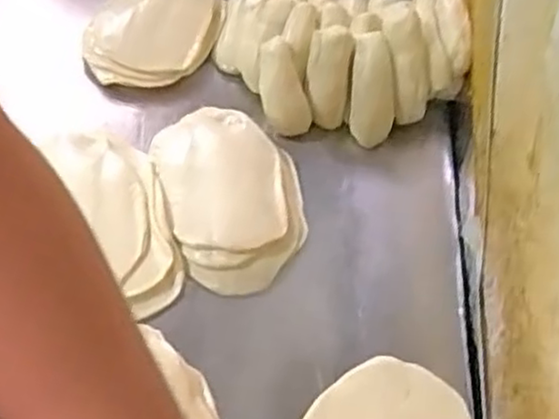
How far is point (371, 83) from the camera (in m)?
0.812
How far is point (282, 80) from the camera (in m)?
0.825
